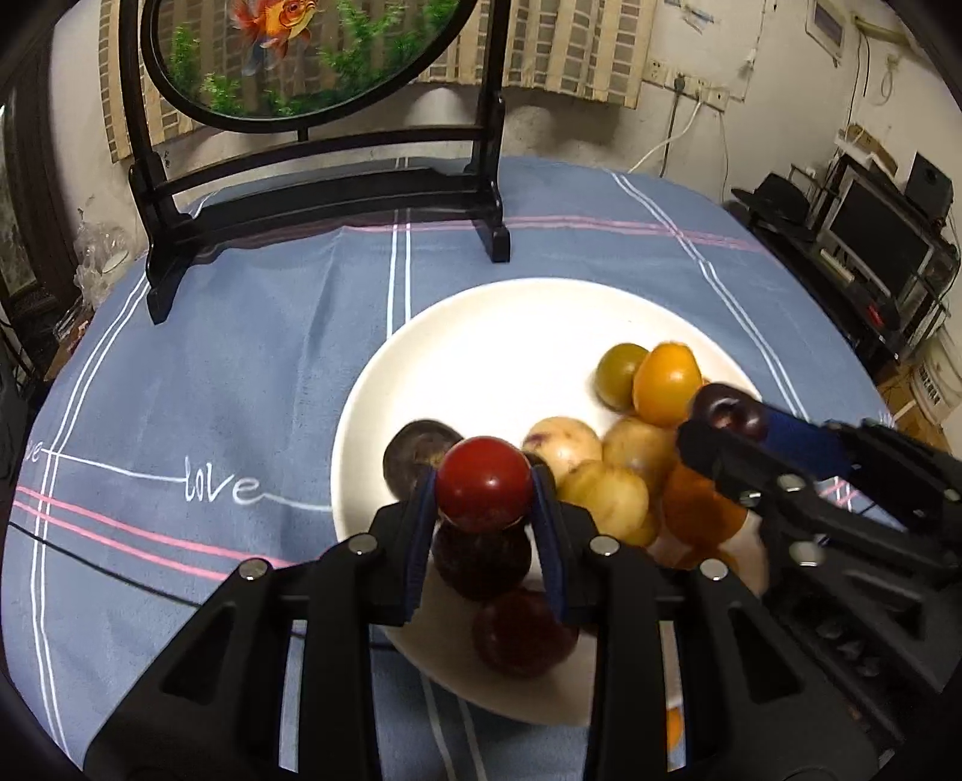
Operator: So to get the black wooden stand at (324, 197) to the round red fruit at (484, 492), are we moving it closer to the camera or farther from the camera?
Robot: closer
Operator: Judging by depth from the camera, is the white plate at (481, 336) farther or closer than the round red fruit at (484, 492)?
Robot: farther
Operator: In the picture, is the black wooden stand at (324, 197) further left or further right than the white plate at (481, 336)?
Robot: left
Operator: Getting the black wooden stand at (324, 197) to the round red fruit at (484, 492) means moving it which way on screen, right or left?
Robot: right
